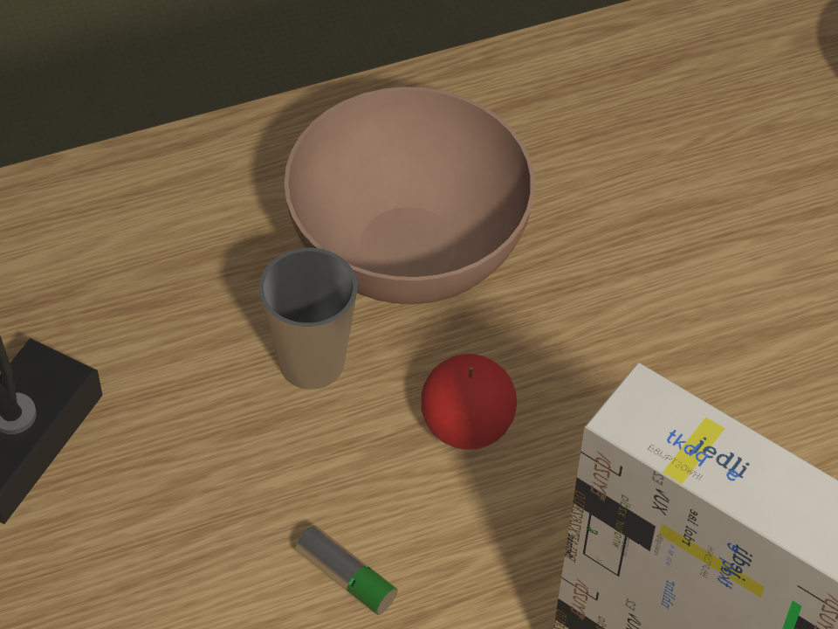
Query: Actual length of the battery, please. In centimeters, please. A rough figure will do. Digits only.
Result: 7
Query: Before I do anything, I need to know how wide the cup is. In centimeters, please. A rough figure will do. Digits only.
Result: 6
Query: The battery — how wide is it in reality? In centimeters, please. A rough figure will do. Digits only.
Result: 2
Query: From the camera's point of view, which is nearer: the battery or the bowl?
Result: battery
